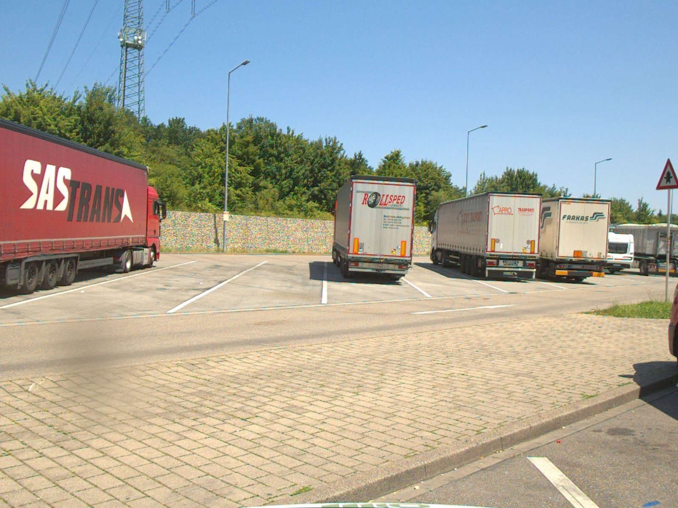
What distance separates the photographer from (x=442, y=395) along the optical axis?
22.0 feet

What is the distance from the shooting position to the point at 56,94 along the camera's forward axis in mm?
44494

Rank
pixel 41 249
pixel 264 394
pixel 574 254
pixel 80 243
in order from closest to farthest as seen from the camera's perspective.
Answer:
pixel 264 394
pixel 41 249
pixel 80 243
pixel 574 254

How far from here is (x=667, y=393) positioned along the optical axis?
7.54m

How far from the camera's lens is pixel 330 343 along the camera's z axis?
31.5 feet

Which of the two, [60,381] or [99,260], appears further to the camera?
[99,260]

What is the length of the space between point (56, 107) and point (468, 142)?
4050 cm

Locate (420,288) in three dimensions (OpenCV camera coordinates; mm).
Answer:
(3071, 1229, 25751)

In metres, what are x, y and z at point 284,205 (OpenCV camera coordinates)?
(-4.45, -3.81, 56.31)

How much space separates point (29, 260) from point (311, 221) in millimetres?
38196

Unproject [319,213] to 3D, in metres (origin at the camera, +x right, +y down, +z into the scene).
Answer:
(-1.67, -3.29, 58.65)

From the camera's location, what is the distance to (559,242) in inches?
1305

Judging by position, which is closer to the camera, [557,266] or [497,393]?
[497,393]

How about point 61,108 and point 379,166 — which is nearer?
point 61,108

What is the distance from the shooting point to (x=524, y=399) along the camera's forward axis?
6.68 meters

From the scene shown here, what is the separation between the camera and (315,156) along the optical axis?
59.6m

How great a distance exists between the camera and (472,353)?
30.6 feet

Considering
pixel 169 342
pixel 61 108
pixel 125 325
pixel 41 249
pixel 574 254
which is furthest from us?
pixel 61 108

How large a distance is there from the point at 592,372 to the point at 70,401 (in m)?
5.86

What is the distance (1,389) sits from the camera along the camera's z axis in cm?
623

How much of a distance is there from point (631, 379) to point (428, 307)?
10104mm

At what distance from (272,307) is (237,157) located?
40148mm

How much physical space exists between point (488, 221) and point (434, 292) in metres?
9.44
